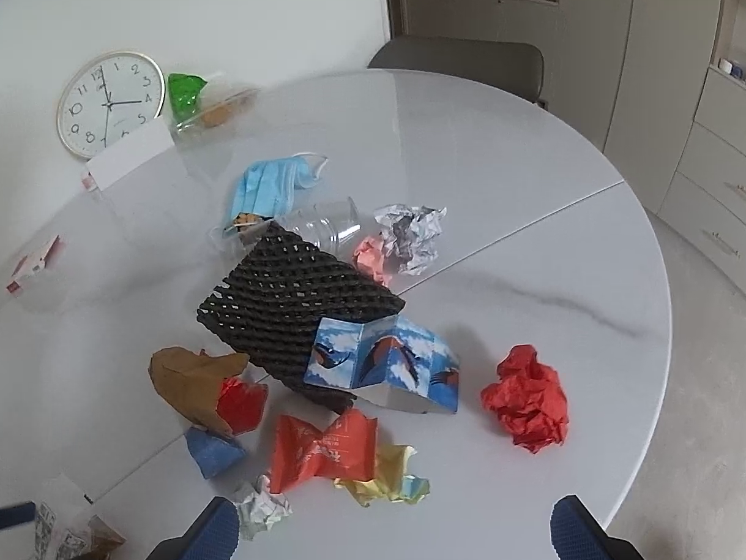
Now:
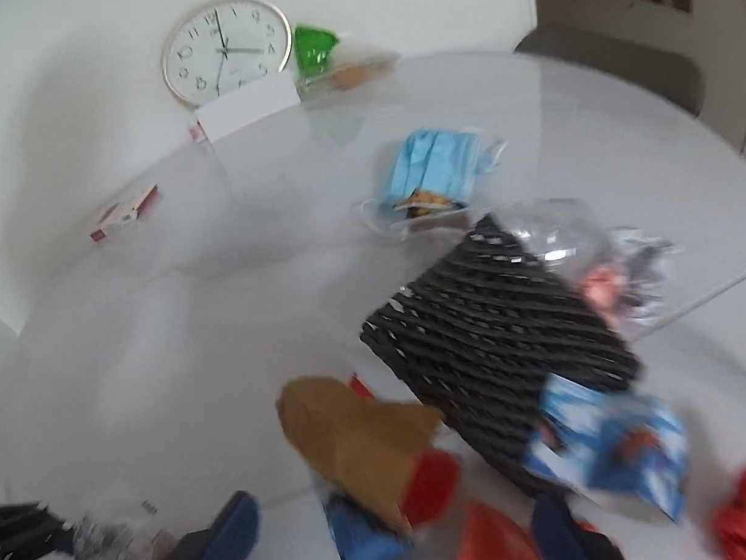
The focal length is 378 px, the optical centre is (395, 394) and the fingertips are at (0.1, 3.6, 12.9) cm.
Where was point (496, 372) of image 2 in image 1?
[283, 324]
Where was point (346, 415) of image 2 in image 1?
[187, 366]
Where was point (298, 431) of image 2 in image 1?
[161, 385]
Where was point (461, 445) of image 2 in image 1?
[266, 377]
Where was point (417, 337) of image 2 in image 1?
[231, 312]
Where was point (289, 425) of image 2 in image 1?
[155, 381]
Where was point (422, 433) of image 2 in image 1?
[235, 369]
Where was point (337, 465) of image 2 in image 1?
[185, 402]
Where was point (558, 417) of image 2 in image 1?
[327, 345]
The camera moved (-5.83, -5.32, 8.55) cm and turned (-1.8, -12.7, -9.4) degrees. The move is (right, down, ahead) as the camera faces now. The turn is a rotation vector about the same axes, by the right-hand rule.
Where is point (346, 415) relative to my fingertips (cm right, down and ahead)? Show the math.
In image 1: (187, 366)
Lens distortion: too large to triangulate
Depth ~ 15.9 cm
Right of the camera = (x - centre x) * depth / focal length = (346 - 395) * 15.9 / 378 = -2.1 cm
Down from the camera = (y - centre y) * depth / focal length = (415 - 394) * 15.9 / 378 = 0.9 cm
From the fingertips = (right, down, depth) - fingertips = (-2.1, 0.9, 15.9) - (0.1, 3.6, 12.9) = (-2.2, -2.7, 3.0) cm
Is that point where the fingertips would close? no
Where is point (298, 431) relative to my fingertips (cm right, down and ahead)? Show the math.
In image 1: (161, 385)
Lens distortion: too large to triangulate
Depth ~ 16.4 cm
Right of the camera = (x - centre x) * depth / focal length = (298 - 395) * 16.4 / 378 = -4.2 cm
Down from the camera = (y - centre y) * depth / focal length = (431 - 394) * 16.4 / 378 = 1.6 cm
From the fingertips = (right, down, depth) - fingertips = (-4.2, 1.6, 16.4) - (0.1, 3.6, 12.9) = (-4.3, -2.0, 3.5) cm
Is that point where the fingertips would close? no
